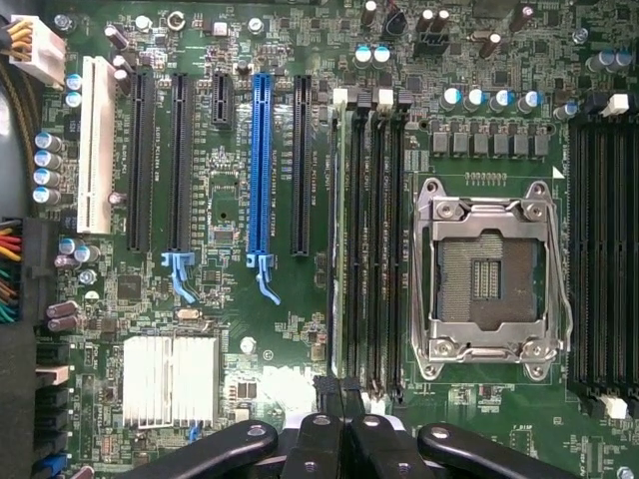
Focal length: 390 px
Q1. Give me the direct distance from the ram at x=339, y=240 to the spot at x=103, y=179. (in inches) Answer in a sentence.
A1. The direct distance between the ram at x=339, y=240 and the spot at x=103, y=179 works out to 4.8 inches.

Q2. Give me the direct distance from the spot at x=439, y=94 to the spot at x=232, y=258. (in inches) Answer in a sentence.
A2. The direct distance between the spot at x=439, y=94 and the spot at x=232, y=258 works out to 5.4 inches.

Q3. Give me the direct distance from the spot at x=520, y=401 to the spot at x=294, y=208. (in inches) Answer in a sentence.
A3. The direct distance between the spot at x=520, y=401 and the spot at x=294, y=208 works out to 6.1 inches.

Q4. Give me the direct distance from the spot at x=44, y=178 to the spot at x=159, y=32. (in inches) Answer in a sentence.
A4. The direct distance between the spot at x=44, y=178 and the spot at x=159, y=32 works out to 3.7 inches.

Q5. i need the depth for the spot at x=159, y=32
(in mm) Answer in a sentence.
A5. The spot at x=159, y=32 sits 205 millimetres from the camera.

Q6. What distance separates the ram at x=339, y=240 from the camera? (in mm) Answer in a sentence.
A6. The ram at x=339, y=240 has a depth from the camera of 199 millimetres.

